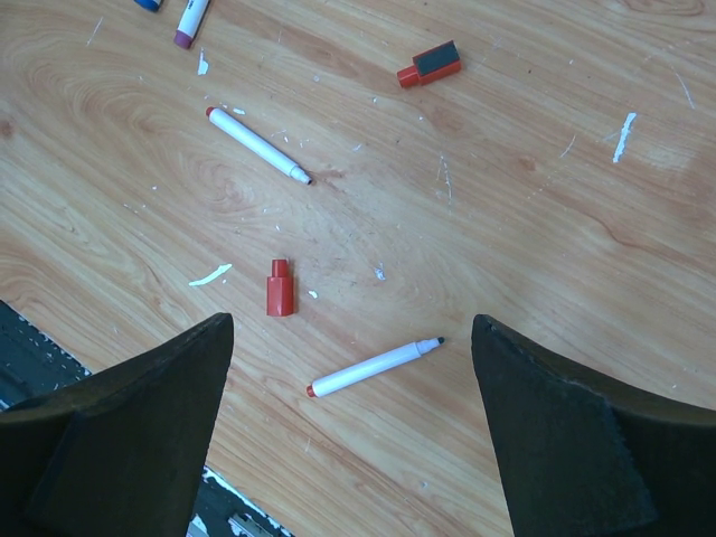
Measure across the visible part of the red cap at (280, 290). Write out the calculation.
Actual size ~ 3.3 cm
Edge pixels: (280, 260), (280, 316)
Size in the image = 316 - 260 = 56 px
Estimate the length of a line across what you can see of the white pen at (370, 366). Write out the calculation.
Actual size ~ 8.5 cm
Edge pixels: (308, 392), (443, 338)
Size in the image = sqrt((443 - 308)**2 + (392 - 338)**2) = 145 px
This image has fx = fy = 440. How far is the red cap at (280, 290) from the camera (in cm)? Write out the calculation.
Depth = focal length * actual size / size in the image = 440 * 3.3 / 56 = 25.9 cm
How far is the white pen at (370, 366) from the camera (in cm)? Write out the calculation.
Depth = focal length * actual size / size in the image = 440 * 8.5 / 145 = 25.8 cm
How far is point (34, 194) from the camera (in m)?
0.320
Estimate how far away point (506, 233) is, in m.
0.235
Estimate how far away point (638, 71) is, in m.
0.217
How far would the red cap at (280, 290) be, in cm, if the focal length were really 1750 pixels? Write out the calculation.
Depth = focal length * actual size / size in the image = 1750 * 3.3 / 56 = 103.1 cm
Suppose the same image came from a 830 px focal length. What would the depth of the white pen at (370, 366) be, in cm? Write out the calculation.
Depth = focal length * actual size / size in the image = 830 * 8.5 / 145 = 48.7 cm
